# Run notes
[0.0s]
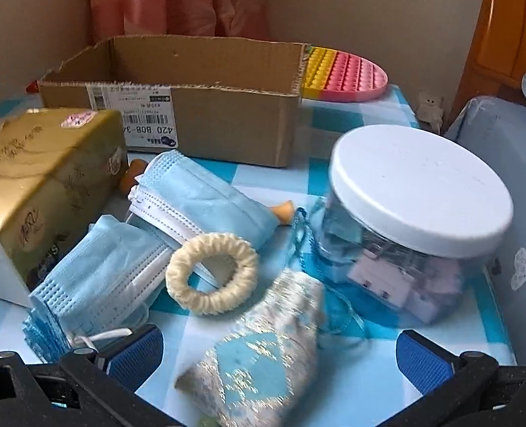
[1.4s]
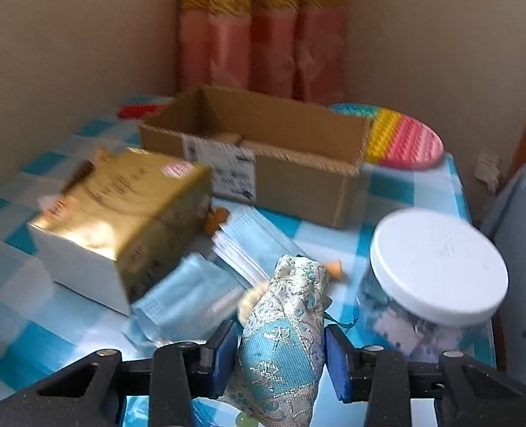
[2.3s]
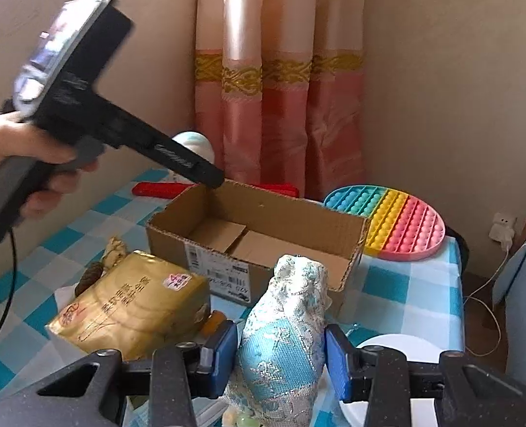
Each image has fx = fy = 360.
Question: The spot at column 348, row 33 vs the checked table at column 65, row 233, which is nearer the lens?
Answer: checked table at column 65, row 233

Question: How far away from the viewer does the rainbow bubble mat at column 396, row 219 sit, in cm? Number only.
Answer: 54.2

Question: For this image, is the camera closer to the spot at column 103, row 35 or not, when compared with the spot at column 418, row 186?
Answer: Yes

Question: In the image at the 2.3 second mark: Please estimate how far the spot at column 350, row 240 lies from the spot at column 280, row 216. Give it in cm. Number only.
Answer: 9.6

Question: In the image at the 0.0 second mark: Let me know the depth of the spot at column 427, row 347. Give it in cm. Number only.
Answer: 10.3

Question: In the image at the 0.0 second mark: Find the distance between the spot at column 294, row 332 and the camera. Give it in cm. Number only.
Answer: 12.7

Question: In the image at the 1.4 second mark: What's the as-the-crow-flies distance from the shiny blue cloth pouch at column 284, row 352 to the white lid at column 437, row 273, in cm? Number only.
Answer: 13.5

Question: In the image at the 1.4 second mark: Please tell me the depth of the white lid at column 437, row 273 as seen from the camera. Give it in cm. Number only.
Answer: 20.3

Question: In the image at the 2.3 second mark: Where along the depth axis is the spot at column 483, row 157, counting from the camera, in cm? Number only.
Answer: 103.1

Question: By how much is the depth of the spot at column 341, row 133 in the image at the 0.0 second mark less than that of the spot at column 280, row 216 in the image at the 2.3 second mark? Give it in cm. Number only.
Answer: 12.3

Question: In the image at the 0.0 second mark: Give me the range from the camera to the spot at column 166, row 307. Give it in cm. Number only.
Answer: 18.5

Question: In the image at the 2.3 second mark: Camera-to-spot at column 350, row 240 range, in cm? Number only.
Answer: 43.8

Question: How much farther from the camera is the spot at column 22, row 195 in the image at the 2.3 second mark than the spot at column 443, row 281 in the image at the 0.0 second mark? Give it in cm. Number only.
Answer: 5.0

